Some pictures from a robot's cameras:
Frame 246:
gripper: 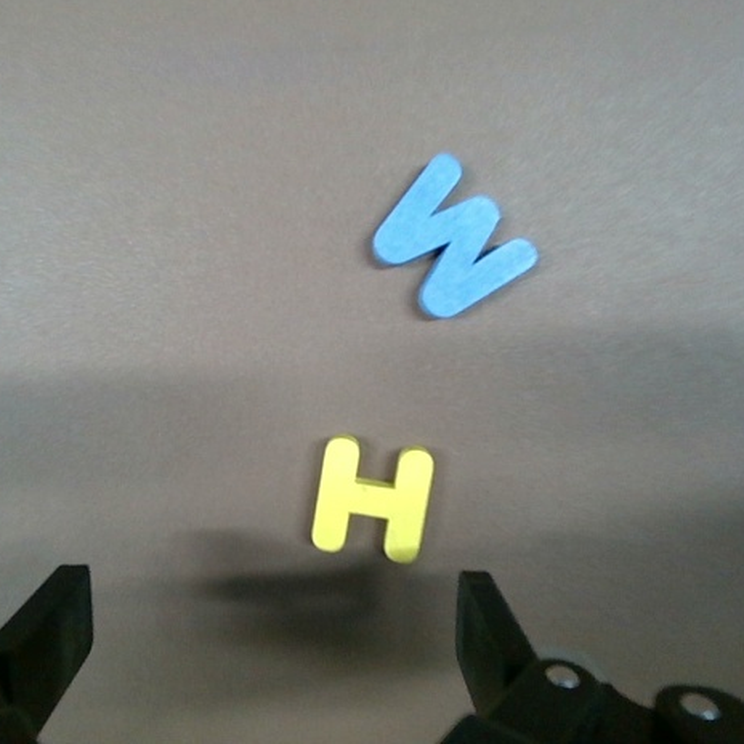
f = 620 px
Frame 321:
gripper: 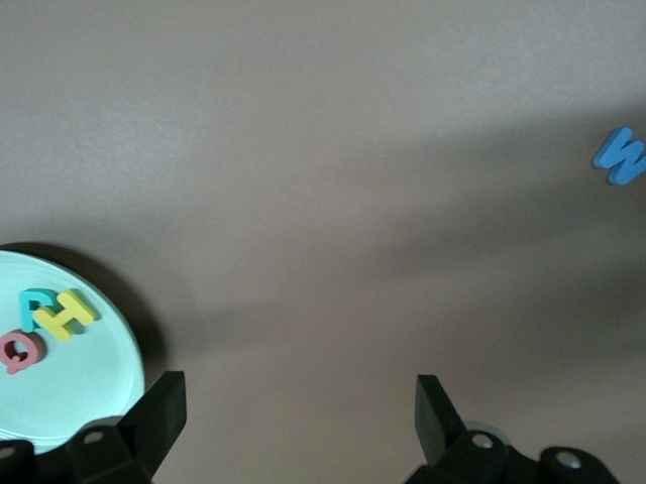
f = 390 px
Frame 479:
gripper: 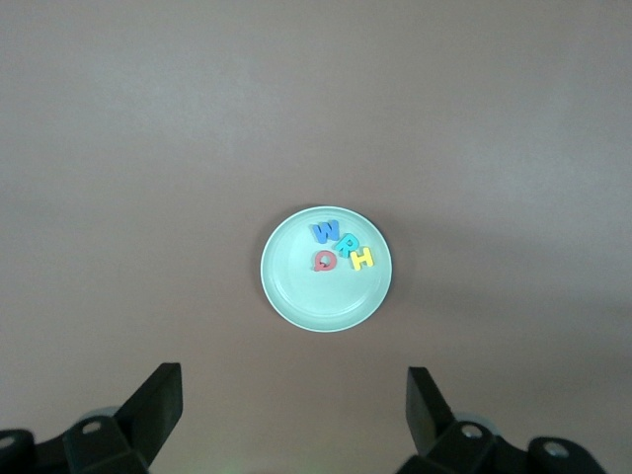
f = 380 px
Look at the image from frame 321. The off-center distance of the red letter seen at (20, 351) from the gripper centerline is 0.239 meters to the left.
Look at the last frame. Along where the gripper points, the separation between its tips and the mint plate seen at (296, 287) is 0.442 meters.
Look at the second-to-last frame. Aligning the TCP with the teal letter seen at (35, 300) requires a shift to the left.
